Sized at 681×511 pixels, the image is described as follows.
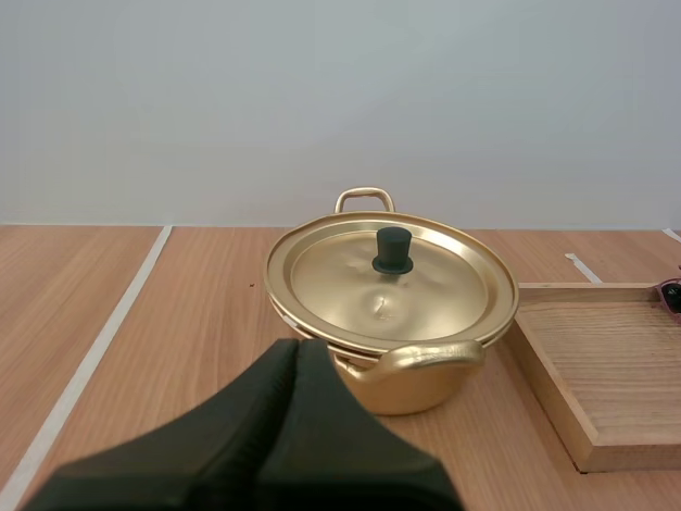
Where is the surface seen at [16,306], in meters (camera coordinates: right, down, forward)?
(-0.274, 0.043, 0.359)

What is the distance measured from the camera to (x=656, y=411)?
0.908 feet

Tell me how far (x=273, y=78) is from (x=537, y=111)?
276mm

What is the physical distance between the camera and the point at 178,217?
1.579 ft

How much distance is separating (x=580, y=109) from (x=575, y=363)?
0.281 meters

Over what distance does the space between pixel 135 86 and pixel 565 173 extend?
0.467 metres

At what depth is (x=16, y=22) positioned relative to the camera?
0.369 meters

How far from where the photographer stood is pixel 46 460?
24.3 centimetres

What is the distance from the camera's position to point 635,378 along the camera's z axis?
30.1 centimetres

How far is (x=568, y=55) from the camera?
0.412m

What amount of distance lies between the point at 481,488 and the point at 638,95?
43.0cm

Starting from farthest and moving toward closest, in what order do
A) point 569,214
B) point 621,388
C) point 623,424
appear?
1. point 569,214
2. point 621,388
3. point 623,424

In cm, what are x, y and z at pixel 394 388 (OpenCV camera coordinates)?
(3.0, 7.4, 23.8)

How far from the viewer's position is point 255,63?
0.399m

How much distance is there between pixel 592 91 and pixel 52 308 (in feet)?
1.821

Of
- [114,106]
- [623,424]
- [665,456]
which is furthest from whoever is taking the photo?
[114,106]

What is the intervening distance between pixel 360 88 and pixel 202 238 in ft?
0.758

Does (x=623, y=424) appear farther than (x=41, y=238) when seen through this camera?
No

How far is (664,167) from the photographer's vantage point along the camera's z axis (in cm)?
48.4

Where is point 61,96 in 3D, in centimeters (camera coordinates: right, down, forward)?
(-26.9, -15.3, 40.4)

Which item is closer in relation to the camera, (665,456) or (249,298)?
(665,456)

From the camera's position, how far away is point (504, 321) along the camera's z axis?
0.247 m

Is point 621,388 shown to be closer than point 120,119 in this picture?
Yes
